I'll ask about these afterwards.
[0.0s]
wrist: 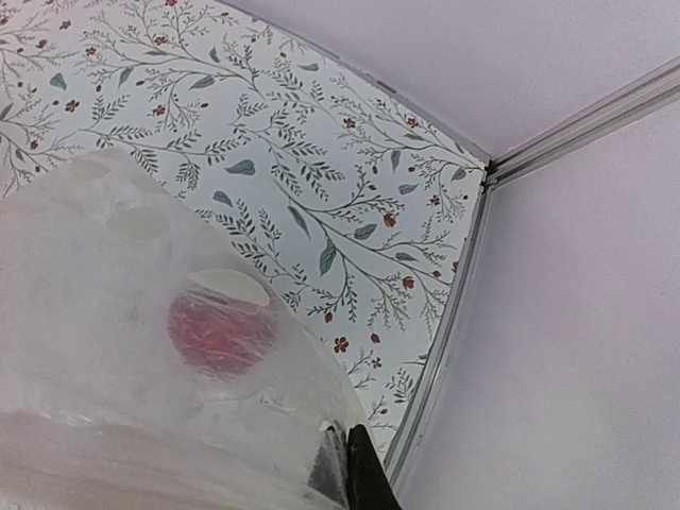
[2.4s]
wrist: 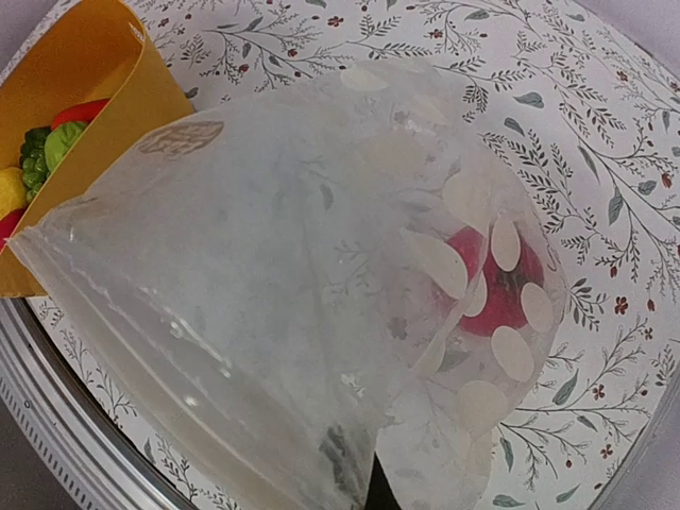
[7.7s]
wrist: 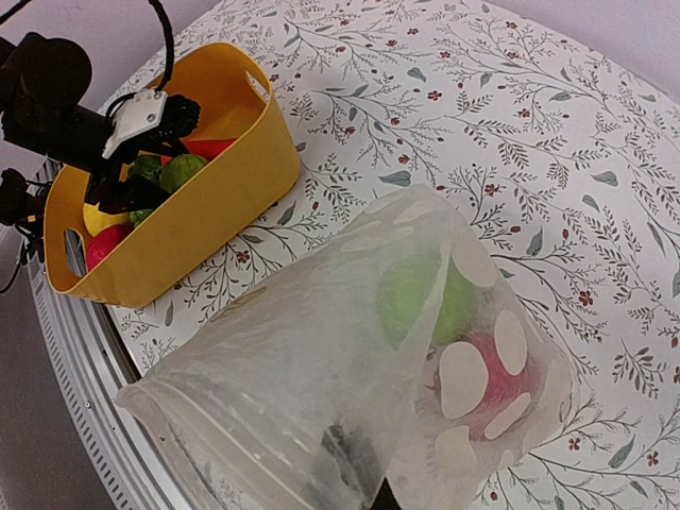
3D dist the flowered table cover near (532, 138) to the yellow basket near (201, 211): 343 mm
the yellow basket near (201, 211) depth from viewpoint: 311 mm
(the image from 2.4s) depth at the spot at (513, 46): 306 mm
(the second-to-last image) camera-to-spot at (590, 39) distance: 298 mm
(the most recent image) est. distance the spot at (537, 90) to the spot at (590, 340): 287 mm
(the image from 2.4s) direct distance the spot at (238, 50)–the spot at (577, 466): 531 mm
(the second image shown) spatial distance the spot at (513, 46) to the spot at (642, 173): 186 mm
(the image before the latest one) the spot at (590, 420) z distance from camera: 241 mm
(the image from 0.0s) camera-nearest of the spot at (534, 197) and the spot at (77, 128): the spot at (77, 128)
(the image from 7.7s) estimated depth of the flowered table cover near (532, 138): 337 mm
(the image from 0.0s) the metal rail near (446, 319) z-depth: 416 mm
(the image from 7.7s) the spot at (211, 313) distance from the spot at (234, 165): 161 mm
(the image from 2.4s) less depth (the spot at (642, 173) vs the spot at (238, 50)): the spot at (642, 173)
